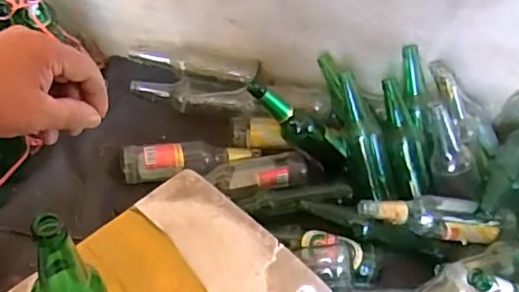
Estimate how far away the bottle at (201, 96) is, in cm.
111.2
